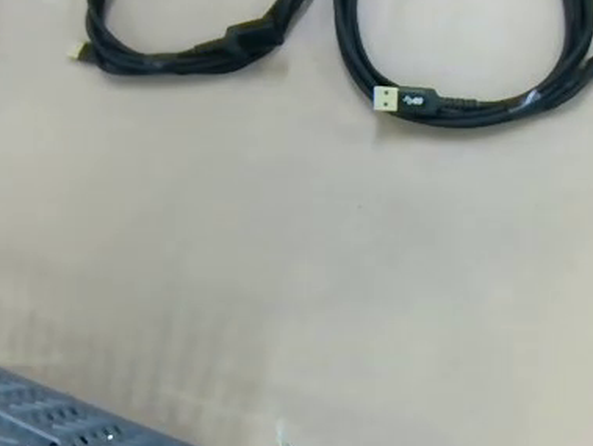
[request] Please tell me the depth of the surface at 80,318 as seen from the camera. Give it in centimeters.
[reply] Around 34.9 cm.
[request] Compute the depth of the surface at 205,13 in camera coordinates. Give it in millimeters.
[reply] Around 358 mm.
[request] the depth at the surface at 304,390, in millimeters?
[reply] Around 310 mm.
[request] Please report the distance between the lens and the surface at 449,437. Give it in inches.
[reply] Around 11.3 in.
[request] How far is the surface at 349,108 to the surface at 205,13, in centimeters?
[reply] Around 12.1 cm.
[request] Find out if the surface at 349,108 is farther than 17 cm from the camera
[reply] Yep.
